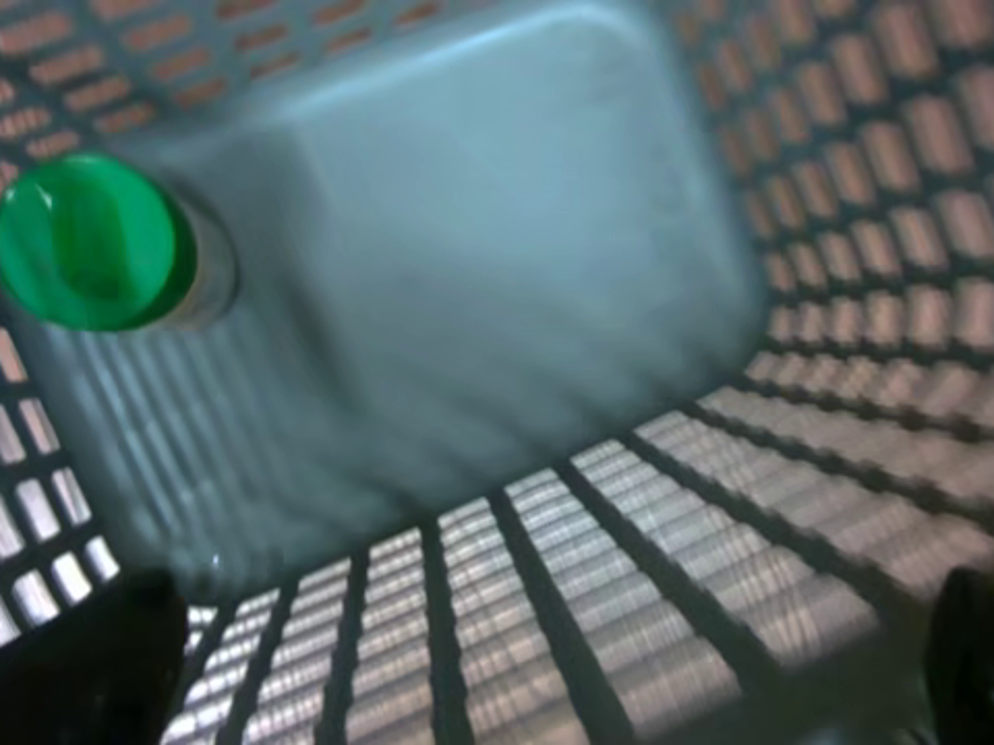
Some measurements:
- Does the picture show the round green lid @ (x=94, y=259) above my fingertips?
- Yes.
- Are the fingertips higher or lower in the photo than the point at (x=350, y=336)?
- The fingertips are lower in the photo.
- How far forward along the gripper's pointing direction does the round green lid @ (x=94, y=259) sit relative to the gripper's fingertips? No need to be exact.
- Only counting the approach direction, the round green lid @ (x=94, y=259) is forward of the fingertip plane by 17 cm.
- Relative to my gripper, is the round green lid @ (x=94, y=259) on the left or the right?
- With respect to the fingers, the round green lid @ (x=94, y=259) is located on the left.
